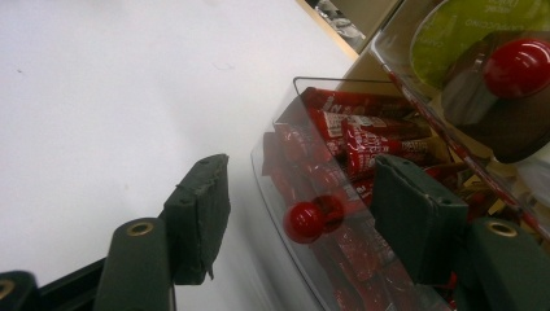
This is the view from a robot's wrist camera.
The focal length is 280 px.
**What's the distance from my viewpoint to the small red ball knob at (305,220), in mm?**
Approx. 103 millimetres

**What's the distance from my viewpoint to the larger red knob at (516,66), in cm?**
Approx. 8.1 centimetres

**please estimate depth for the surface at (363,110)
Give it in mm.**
Approx. 162 millimetres

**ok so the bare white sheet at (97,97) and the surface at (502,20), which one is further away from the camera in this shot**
The bare white sheet at (97,97)

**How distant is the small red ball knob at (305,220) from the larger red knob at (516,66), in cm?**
Approx. 8.0 centimetres

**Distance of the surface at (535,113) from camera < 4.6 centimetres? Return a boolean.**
False

